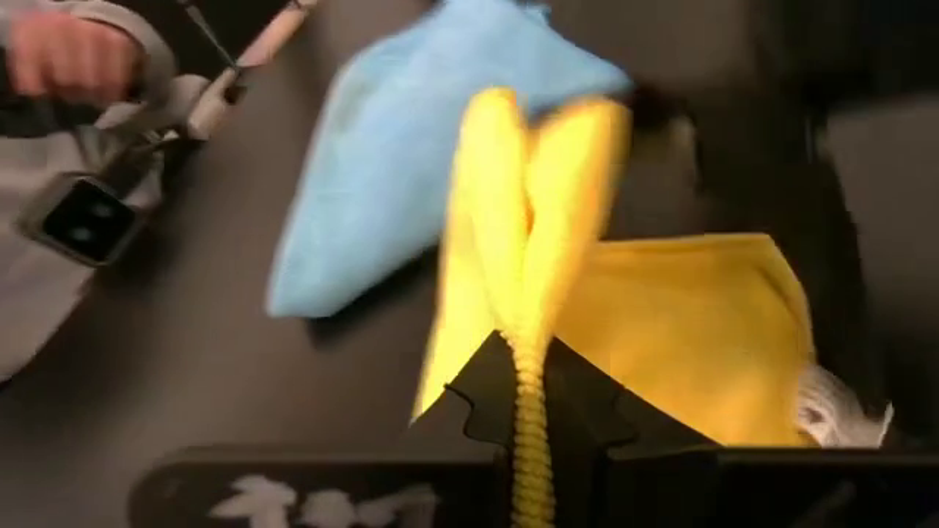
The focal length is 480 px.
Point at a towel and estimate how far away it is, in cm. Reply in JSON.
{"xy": [370, 203], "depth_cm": 21.8}
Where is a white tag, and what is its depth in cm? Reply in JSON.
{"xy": [832, 420], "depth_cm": 12.9}
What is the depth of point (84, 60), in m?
0.32
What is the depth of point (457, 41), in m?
0.26
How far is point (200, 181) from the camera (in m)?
0.33
